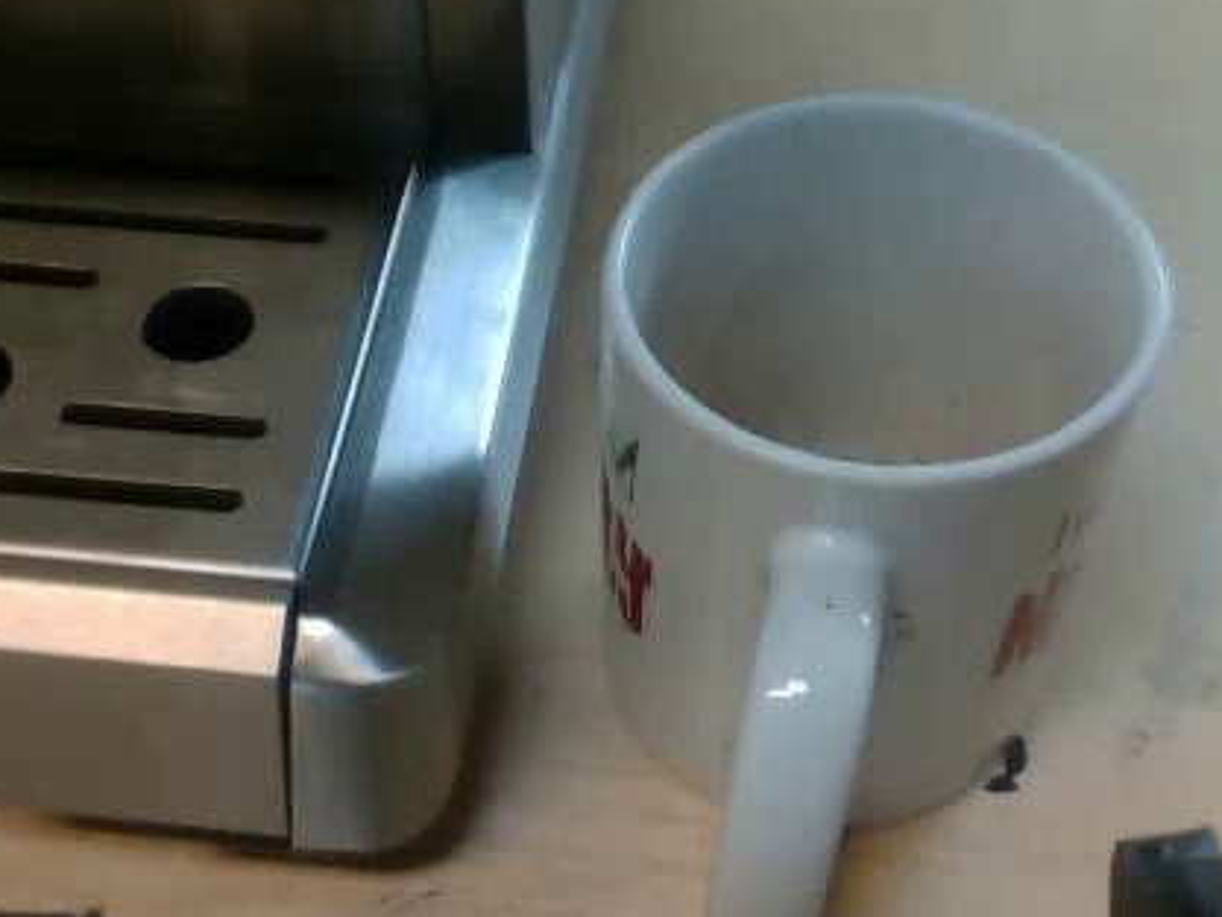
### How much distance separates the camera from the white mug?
31.3 cm

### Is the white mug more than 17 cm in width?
no

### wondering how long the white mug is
12.2 cm

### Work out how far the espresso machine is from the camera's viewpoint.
32.6 cm

